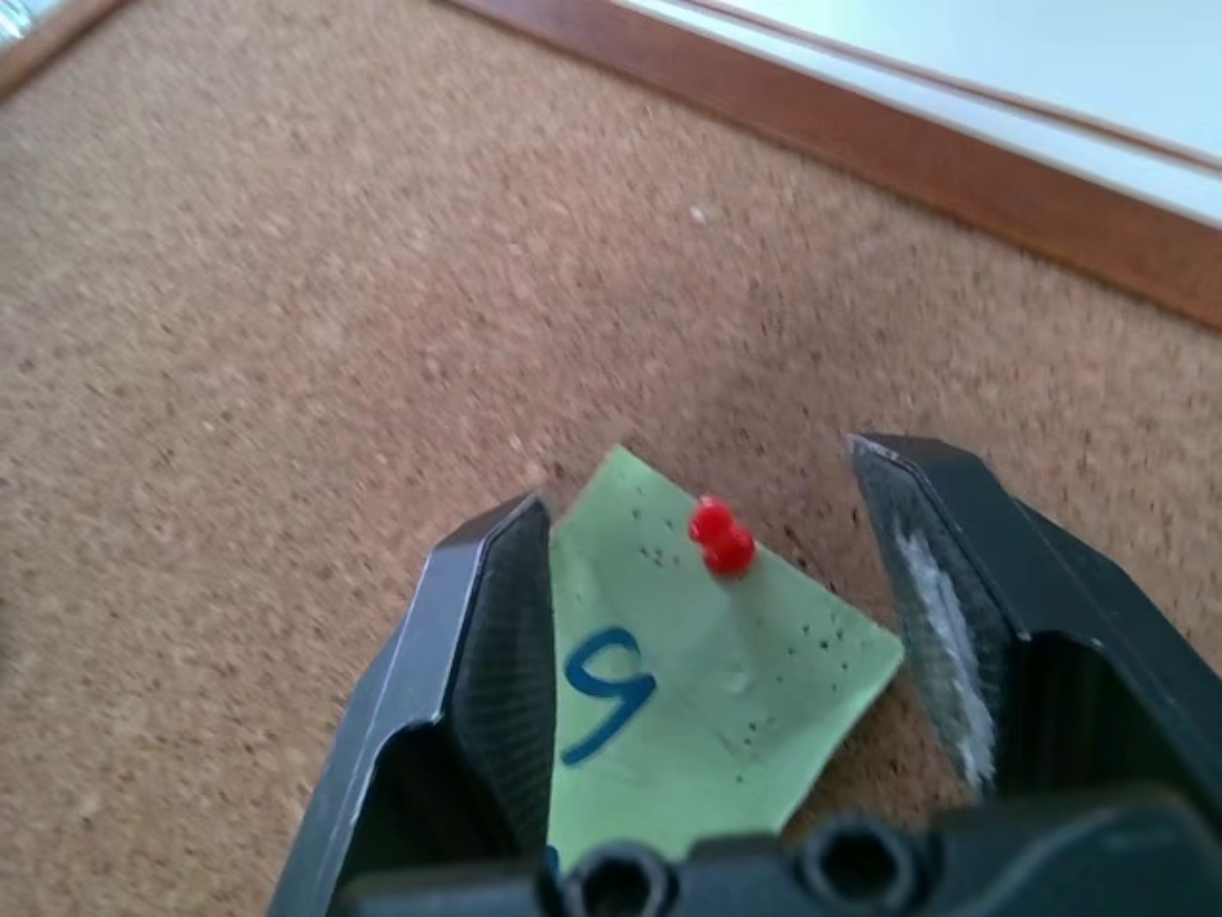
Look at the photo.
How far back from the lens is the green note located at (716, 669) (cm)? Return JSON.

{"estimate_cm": 12}

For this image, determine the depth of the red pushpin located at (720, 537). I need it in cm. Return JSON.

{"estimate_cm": 11}

